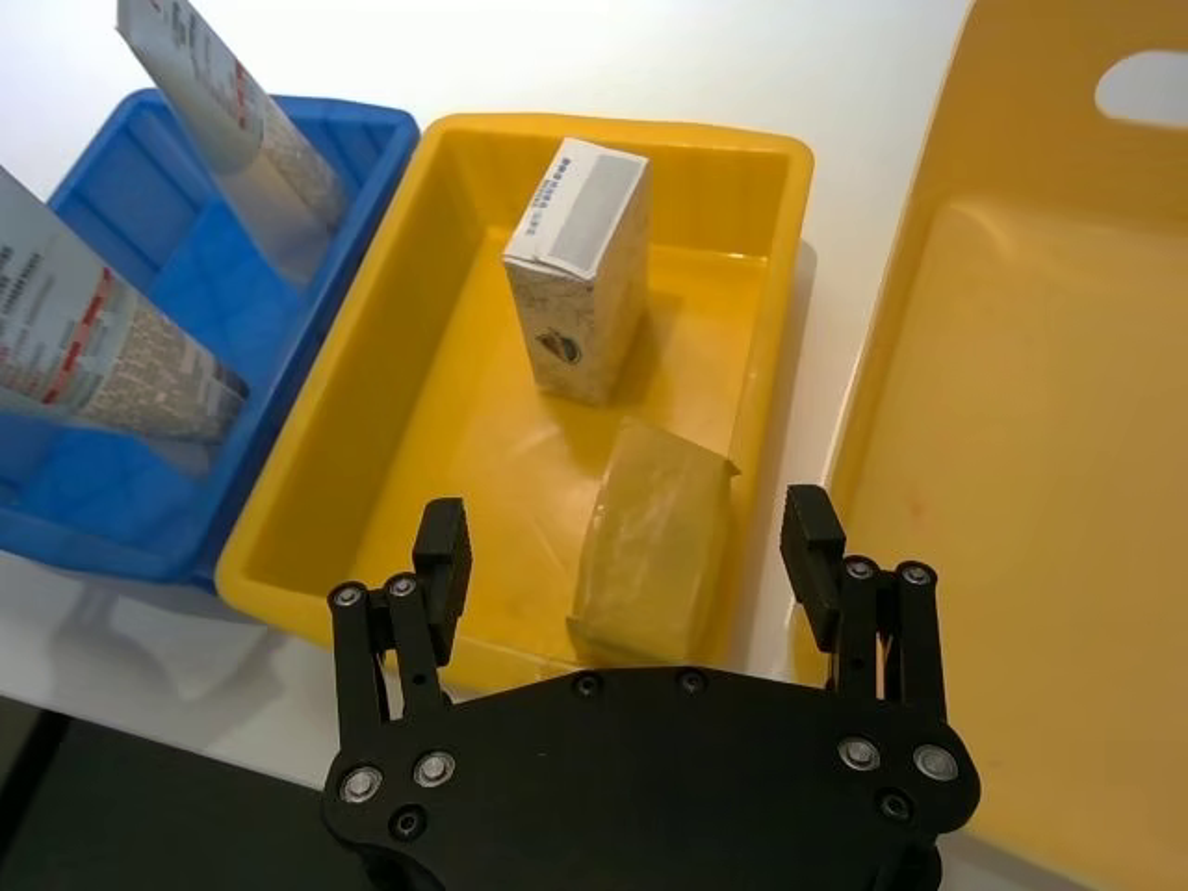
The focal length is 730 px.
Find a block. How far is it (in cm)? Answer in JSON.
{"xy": [652, 539], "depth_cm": 20.5}
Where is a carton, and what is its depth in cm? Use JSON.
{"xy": [578, 279], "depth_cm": 25.7}
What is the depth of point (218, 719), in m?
0.310
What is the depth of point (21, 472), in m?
0.365
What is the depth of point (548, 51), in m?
0.463
